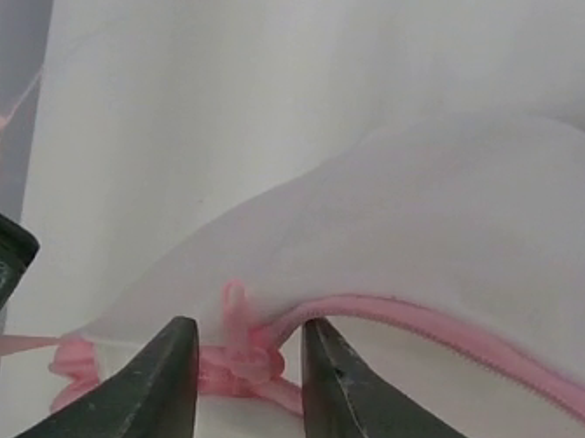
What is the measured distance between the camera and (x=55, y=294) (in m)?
0.579

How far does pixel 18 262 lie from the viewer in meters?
0.126

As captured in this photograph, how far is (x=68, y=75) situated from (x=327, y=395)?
0.547m

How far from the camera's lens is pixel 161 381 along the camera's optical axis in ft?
0.340

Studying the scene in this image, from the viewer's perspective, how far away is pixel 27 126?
66.6cm

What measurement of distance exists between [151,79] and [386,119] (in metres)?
0.220

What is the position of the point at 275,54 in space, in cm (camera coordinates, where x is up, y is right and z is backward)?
(9.6, -1.1, -40.3)

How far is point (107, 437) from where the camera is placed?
0.270 ft

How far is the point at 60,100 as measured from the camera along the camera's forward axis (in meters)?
0.597

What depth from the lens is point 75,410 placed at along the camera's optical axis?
0.301ft

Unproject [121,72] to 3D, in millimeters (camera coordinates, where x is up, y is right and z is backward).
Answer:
(113, -133, -526)

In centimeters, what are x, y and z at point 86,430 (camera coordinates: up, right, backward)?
(-2.7, -2.6, -8.4)

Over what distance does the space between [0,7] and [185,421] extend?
66.2 centimetres

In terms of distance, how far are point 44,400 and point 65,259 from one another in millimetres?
124

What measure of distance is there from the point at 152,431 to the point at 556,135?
23.9 cm

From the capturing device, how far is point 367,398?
0.098 metres

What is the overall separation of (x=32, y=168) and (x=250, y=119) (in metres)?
0.305

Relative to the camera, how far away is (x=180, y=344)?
0.124 metres
